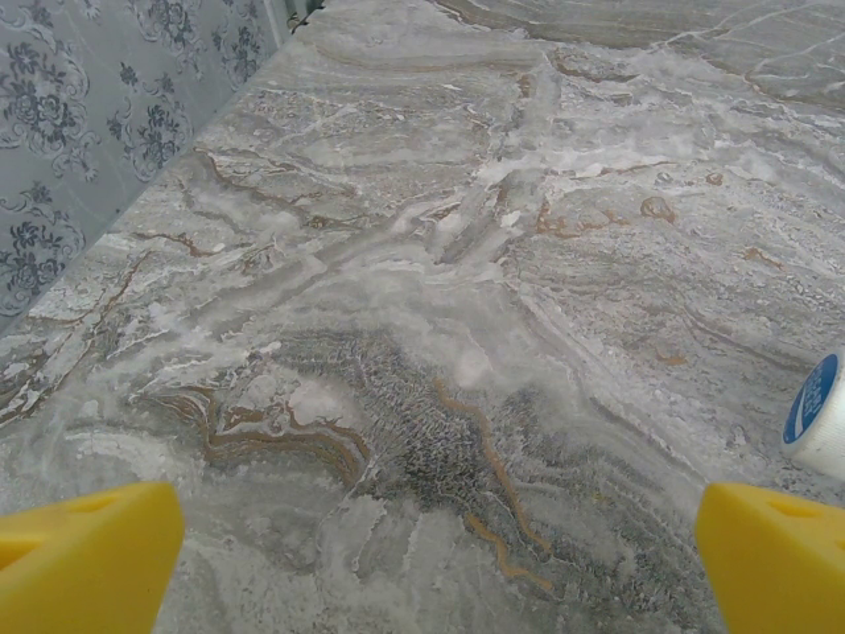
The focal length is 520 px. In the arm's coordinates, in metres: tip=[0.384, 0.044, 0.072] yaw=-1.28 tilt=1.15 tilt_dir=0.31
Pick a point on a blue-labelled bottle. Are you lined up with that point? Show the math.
Blue-labelled bottle: at (817, 411)
Spot straight below the gripper: (449, 587)
Error right in the picture ~ 0.085 m
Error up in the picture ~ 0.025 m
Picture right, in the arm's axes = (cos(yaw), sin(yaw)) = (cos(-1.28), sin(-1.28)) = (0.287, -0.958)
Picture up, in the arm's axes = (-sin(yaw), cos(yaw)) = (0.958, 0.287)
Move = error right * picture right + error up * picture up = 0.085 * (0.287, -0.958) + 0.025 * (0.958, 0.287) = (0.048, -0.074) m
New position = tip + move = (0.384, 0.044) + (0.048, -0.074) = (0.432, -0.030) m
Distance to move = sqrt(0.048**2 + (-0.074)**2) = 0.088 m
Lined up (within 0.02 m)? 0.088 >= 0.02, so no
